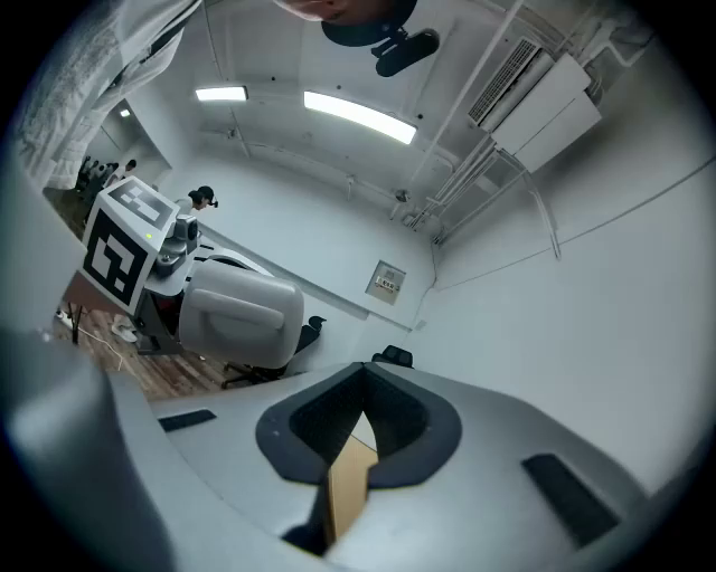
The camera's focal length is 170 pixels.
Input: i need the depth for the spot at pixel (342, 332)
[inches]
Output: I'd estimate 90.0 inches.
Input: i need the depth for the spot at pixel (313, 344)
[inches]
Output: I'd estimate 85.5 inches.
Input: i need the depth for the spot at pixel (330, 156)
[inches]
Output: I'd estimate 80.9 inches.
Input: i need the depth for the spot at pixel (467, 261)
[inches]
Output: I'd estimate 69.3 inches.
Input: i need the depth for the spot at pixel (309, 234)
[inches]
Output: I'd estimate 100.7 inches.
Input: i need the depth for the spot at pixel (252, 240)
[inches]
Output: I'd estimate 92.5 inches.
